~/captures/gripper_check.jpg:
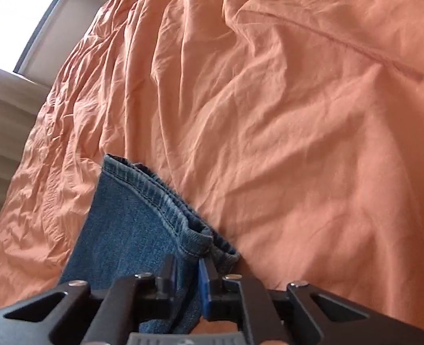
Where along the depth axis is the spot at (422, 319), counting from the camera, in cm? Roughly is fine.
9 cm

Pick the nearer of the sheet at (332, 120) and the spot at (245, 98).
the sheet at (332, 120)

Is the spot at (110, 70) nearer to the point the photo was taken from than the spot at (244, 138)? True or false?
false

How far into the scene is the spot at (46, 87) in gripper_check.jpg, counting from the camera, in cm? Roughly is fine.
138 cm

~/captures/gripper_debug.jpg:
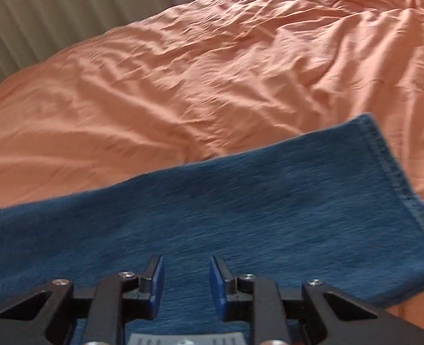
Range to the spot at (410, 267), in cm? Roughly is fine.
18 cm

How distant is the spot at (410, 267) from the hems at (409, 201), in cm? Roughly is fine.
7 cm

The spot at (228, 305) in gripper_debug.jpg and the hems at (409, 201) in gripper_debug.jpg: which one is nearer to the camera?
the spot at (228, 305) in gripper_debug.jpg

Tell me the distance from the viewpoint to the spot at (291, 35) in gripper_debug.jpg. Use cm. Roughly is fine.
48 cm

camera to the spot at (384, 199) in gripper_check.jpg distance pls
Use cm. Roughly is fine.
12 cm

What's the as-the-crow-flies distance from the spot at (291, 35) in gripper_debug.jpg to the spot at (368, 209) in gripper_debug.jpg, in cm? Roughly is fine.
36 cm

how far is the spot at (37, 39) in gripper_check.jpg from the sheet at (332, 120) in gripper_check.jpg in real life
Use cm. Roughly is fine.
174 cm

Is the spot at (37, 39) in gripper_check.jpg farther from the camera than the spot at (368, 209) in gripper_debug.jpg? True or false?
true

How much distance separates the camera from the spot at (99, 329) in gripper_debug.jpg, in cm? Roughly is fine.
6 cm

